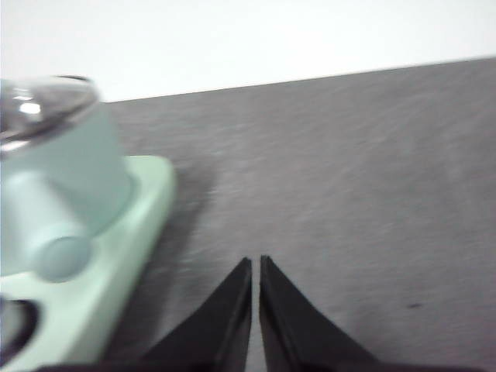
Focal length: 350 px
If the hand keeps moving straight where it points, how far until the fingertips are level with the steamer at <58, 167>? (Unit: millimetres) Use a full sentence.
To be level with the steamer at <58, 167>, the gripper must still advance 111 mm.

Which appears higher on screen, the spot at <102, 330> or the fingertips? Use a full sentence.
In the photo, the fingertips appear higher than the spot at <102, 330>.

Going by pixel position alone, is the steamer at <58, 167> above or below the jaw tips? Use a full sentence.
The steamer at <58, 167> appears above the jaw tips in the shot.

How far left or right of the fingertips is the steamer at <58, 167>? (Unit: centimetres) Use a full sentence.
In the left-right direction, the steamer at <58, 167> is displaced from the claw by 12.7 cm to the left.

